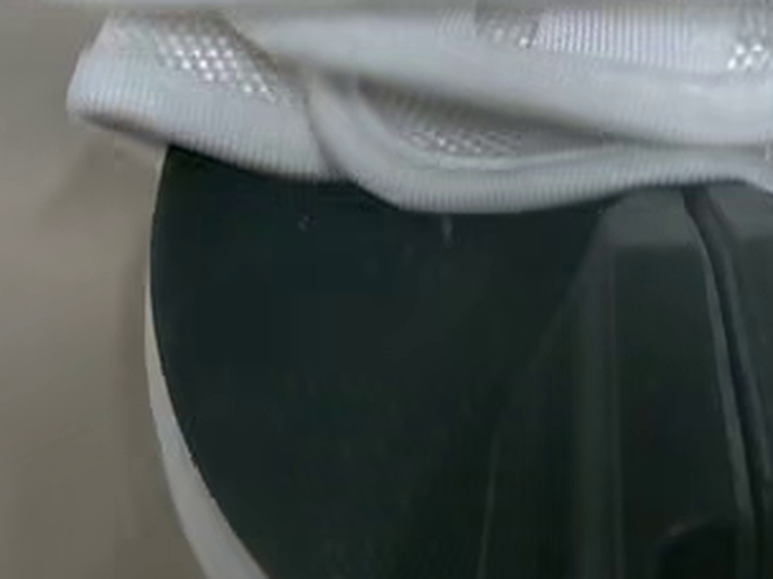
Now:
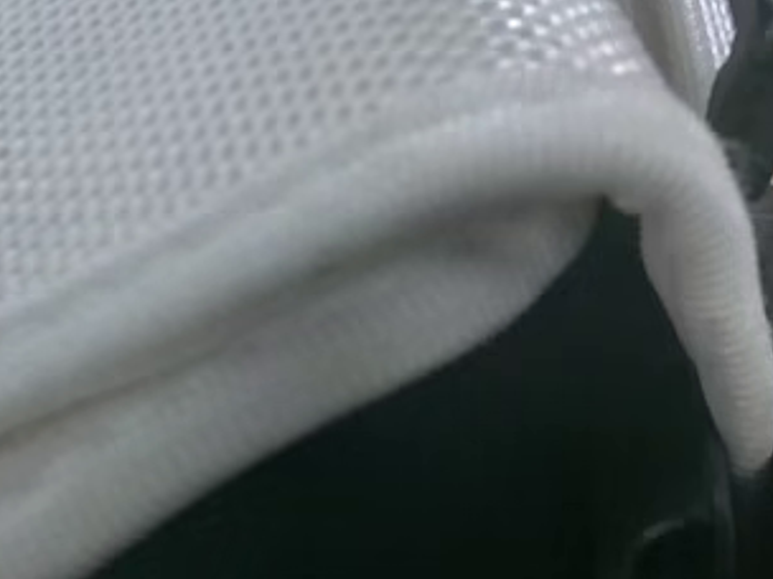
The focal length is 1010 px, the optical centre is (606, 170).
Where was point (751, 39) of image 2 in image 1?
moved
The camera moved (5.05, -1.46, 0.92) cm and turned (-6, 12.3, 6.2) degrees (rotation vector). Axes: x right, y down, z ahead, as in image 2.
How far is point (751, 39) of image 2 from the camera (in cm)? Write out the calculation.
In image 1: it moved, so can't triangulate
Depth ≈ 6.7 cm
